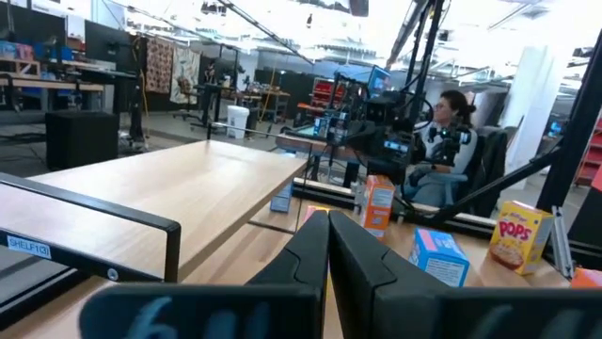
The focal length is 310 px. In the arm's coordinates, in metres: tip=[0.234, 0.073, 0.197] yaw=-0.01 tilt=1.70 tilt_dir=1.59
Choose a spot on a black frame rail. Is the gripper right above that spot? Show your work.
Black frame rail: at (92, 265)
Where the gripper would land: below the picture
Offset right in the picture ≈ -0.127 m
Offset up in the picture ≈ 0.060 m
Picture right, in the arm's axes = (cos(yaw), sin(yaw)) = (cos(-0.01), sin(-0.01)) = (1.000, -0.010)
Picture up, in the arm's axes = (-sin(yaw), cos(yaw)) = (0.010, 1.000)
Move = offset right × picture right + offset up × picture up = -0.127 × (1.000, -0.010) + 0.060 × (0.010, 1.000) = (-0.126, 0.061) m
New position = tip + move = (0.234, 0.073) + (-0.126, 0.061) = (0.108, 0.134) m
Distance to move = √((-0.126)² + 0.061²) = 0.140 m
Lined up (within 0.02 m)? 0.140 ≥ 0.02, so no
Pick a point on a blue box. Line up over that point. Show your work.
Blue box: at (437, 255)
Where the gripper would land: below the picture
Offset right in the picture ≈ 0.146 m
Offset up in the picture ≈ 0.194 m
Picture right, in the arm's axes = (cos(yaw), sin(yaw)) = (cos(-0.01), sin(-0.01)) = (1.000, -0.010)
Picture up, in the arm's axes = (-sin(yaw), cos(yaw)) = (0.010, 1.000)
Move = offset right × picture right + offset up × picture up = 0.146 × (1.000, -0.010) + 0.194 × (0.010, 1.000) = (0.148, 0.193) m
New position = tip + move = (0.234, 0.073) + (0.148, 0.193) = (0.382, 0.266) m
Distance to move = √(0.148² + 0.193²) = 0.243 m
Lined up before moving (within 0.02 m)? 0.243 ≥ 0.02, so no
